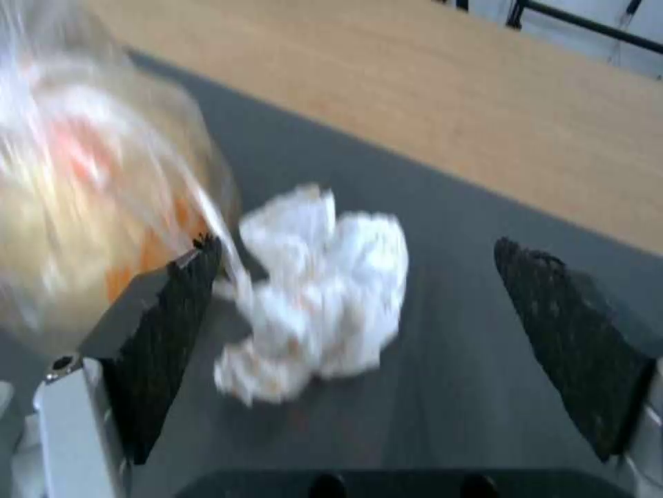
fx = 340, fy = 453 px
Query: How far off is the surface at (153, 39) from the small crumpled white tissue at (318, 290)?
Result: The Euclidean distance from the small crumpled white tissue at (318, 290) to the surface at (153, 39) measures 27.6 centimetres.
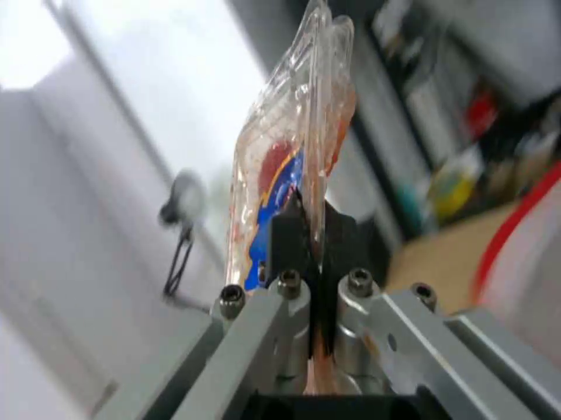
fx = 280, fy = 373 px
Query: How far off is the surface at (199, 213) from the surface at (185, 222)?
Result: The Euclidean distance from the surface at (185, 222) to the surface at (199, 213) measures 5.9 centimetres.
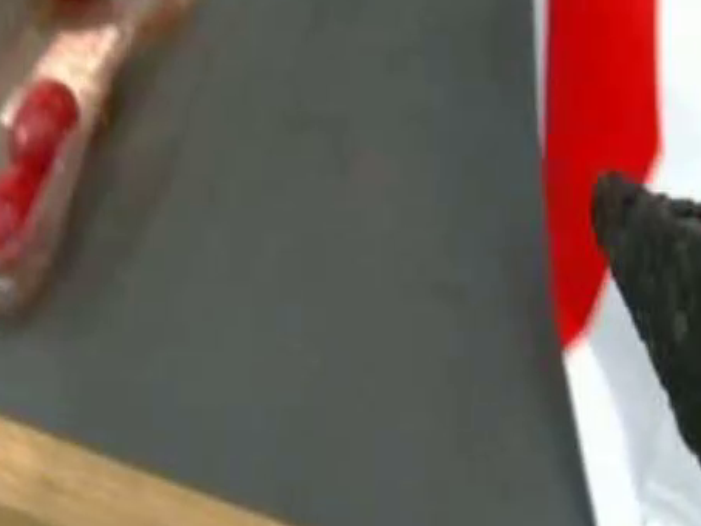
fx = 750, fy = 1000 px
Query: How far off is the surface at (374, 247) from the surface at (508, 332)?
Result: The Euclidean distance from the surface at (508, 332) to the surface at (374, 247) measures 5.1 centimetres.
